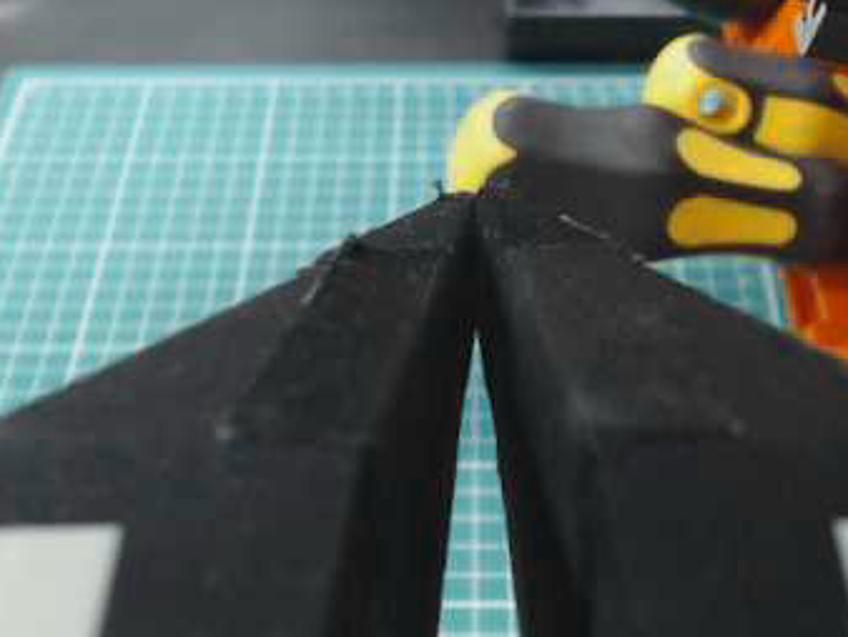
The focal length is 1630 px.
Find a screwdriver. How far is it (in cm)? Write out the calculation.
Location: (643, 176)
Edge pixels: (691, 251), (717, 136)
Apparent span = √((717 − 691)² + (251 − 136)²) = 118 px
True span ≈ 2.3 cm
Distance from the camera = focal length × true span ÷ apparent span = 1630 × 2.3 ÷ 118 = 31.8 cm
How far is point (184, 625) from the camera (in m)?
0.071
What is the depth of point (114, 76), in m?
0.583
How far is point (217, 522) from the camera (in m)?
0.079
